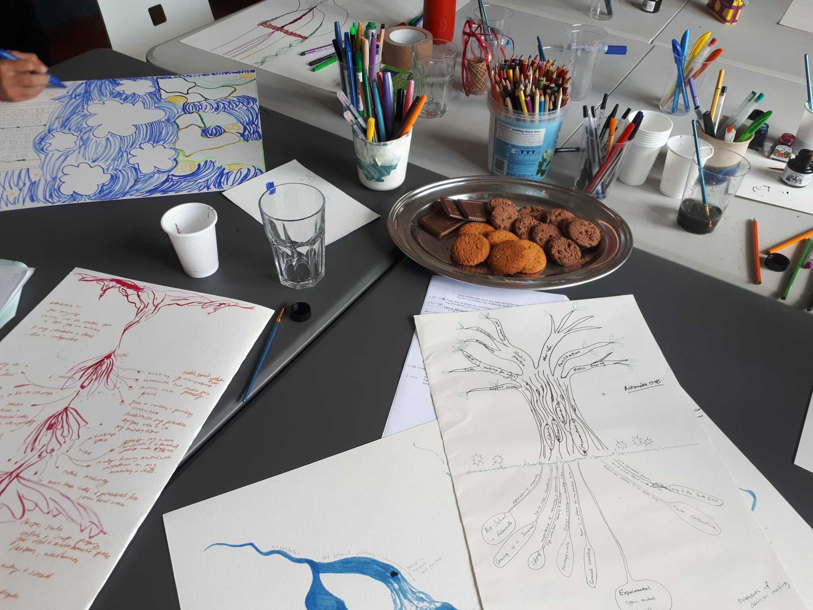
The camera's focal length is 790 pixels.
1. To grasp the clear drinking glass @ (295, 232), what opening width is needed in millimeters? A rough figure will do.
75 mm.
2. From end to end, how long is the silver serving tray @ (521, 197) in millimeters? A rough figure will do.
340 mm.
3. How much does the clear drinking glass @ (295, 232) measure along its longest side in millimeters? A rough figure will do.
137 mm.
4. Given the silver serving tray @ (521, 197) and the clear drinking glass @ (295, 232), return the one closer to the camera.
The clear drinking glass.
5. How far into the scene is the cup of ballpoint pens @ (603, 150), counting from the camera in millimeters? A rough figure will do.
1159 mm.
